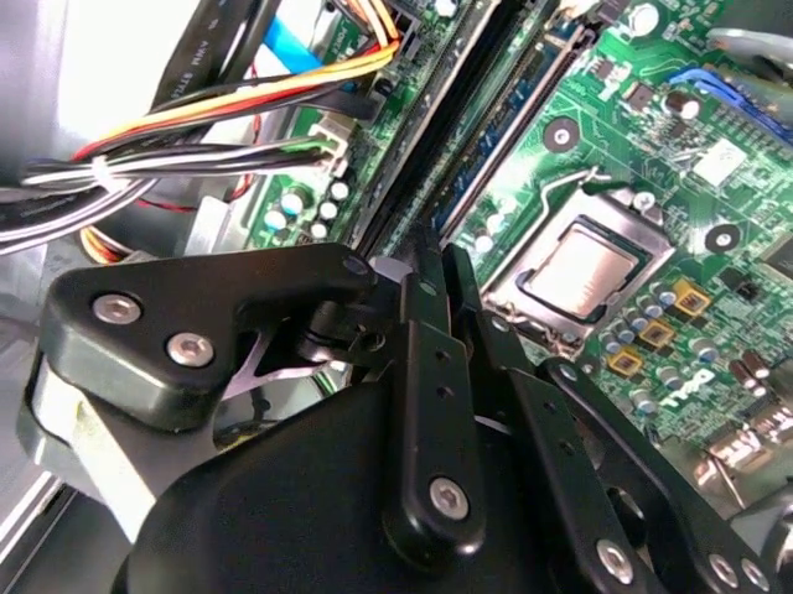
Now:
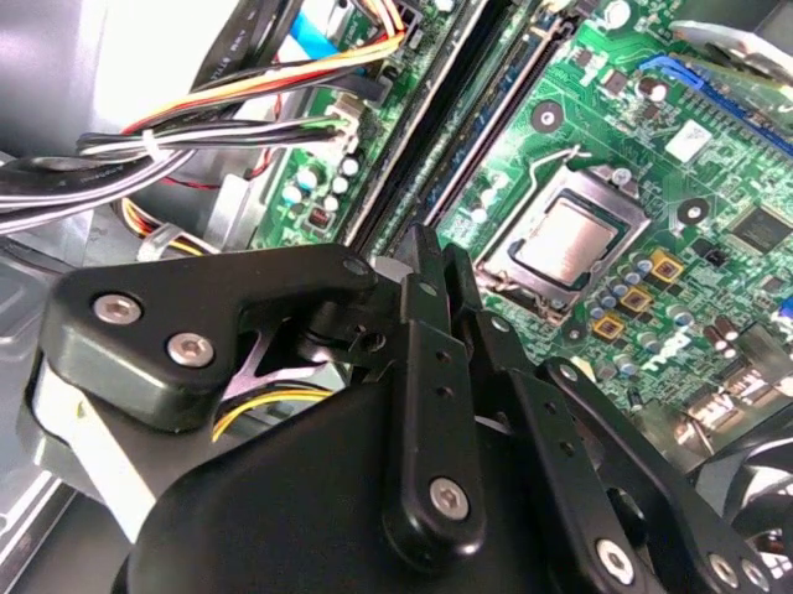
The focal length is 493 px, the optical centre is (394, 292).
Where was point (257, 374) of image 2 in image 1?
on the gripper
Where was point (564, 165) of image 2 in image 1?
[579, 188]
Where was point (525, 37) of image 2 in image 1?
[539, 46]
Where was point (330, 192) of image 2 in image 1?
[317, 218]
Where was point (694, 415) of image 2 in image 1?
[716, 453]
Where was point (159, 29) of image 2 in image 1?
[126, 35]
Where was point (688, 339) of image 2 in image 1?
[712, 374]
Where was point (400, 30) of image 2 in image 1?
[395, 39]
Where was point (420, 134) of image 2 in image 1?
[418, 154]
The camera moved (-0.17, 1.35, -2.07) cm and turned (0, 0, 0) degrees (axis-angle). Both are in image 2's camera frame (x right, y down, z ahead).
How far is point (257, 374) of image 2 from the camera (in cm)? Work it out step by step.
Same point in image 1: it moves with the camera, so can't triangulate
Depth by eye ≈ 10.4 cm
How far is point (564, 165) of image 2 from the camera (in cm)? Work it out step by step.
Same point in image 1: (579, 188)
Lens distortion: small
Corrected for the turn = (579, 188) rotated by (0, 0, 0) degrees = (579, 188)
Disparity in y = 188 − 165 = 23 px
Pixels from centre = 188 − 292 = -104 px
Depth = (focal length × move down − pixels from centre × move ahead) / disparity = (493 × 1.35 − (-104) × (-2.07)) / 23 = (665.55 − 215.28) / 23 = 450.27 / 23 = 19.6 cm
